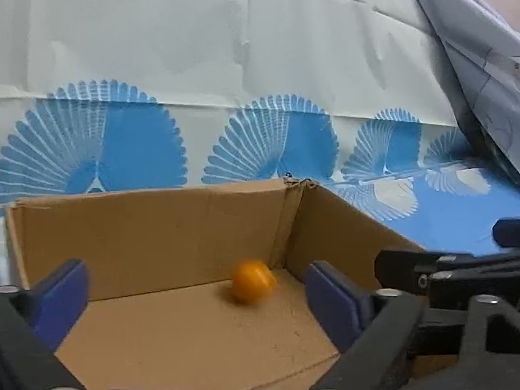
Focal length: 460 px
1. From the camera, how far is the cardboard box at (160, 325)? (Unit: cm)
36.1
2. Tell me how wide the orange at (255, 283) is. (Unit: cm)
4.2
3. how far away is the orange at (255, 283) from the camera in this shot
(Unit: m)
0.396
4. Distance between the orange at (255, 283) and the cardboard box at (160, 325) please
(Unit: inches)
3.7
